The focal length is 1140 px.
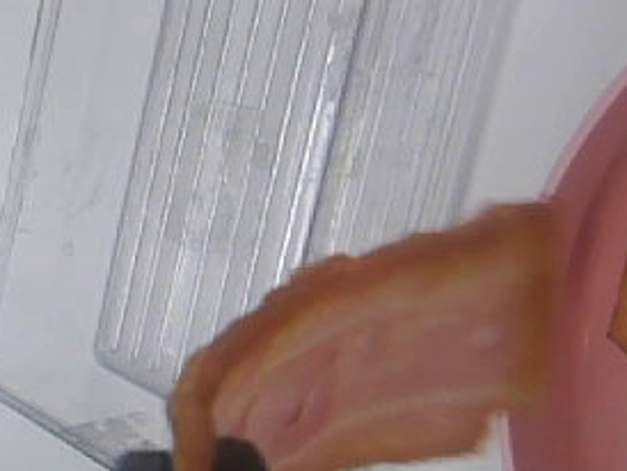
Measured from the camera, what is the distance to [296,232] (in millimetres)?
361

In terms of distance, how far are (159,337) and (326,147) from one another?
95 mm

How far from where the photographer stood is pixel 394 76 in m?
0.341

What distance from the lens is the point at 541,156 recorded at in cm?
31.5

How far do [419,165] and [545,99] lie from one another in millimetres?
40

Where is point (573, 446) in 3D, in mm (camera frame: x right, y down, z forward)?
(61, 50, 284)

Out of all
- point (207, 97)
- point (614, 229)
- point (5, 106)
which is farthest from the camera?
point (5, 106)

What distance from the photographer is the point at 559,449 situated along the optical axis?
0.927 ft

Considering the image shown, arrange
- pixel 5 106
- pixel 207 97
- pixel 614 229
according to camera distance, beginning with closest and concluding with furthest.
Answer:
1. pixel 614 229
2. pixel 207 97
3. pixel 5 106

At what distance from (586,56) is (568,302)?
6.7 cm

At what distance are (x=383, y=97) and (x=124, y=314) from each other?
13.0cm

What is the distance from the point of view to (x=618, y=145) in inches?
10.86

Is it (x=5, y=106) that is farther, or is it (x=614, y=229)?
(x=5, y=106)

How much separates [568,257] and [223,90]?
0.468ft

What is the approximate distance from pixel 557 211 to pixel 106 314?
192mm

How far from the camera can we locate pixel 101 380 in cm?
41.3

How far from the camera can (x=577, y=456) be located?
0.284m

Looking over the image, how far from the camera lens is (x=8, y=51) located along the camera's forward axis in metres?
0.458

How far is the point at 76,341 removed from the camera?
0.421 metres

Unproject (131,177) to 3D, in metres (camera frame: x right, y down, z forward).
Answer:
(-0.065, -0.021, 0.407)

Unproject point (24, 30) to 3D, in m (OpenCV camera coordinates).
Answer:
(-0.116, -0.083, 0.451)
